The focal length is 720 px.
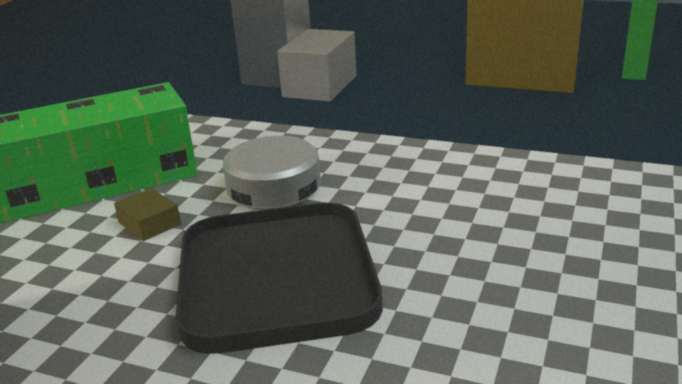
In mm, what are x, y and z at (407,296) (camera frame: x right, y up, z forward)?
(46, -73, 500)

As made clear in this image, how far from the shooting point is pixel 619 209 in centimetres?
58.5

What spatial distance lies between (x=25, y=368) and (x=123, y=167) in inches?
9.14

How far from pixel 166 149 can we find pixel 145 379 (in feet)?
0.87

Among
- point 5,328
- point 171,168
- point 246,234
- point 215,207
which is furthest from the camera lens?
point 171,168

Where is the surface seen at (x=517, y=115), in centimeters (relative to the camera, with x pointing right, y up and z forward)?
(71.0, 30.7, 288.4)

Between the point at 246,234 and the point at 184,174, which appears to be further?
the point at 184,174

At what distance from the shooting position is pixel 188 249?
564 mm

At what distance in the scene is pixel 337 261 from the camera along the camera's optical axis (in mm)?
537

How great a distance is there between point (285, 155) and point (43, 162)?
20.6 centimetres

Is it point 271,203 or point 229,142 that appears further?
point 229,142

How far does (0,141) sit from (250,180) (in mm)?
211

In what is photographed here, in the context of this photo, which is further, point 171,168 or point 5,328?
point 171,168

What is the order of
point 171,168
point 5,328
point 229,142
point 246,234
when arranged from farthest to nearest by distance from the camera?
point 229,142
point 171,168
point 246,234
point 5,328

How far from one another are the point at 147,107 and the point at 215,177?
0.09m

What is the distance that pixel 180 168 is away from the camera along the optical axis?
2.200ft

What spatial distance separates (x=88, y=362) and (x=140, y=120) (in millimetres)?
246

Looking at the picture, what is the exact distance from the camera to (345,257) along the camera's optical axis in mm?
541

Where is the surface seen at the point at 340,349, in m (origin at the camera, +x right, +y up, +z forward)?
(0.000, -0.100, 0.456)

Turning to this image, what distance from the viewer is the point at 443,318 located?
0.48m

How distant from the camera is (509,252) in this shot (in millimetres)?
540

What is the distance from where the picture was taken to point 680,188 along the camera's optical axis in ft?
2.00

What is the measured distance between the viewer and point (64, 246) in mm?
584
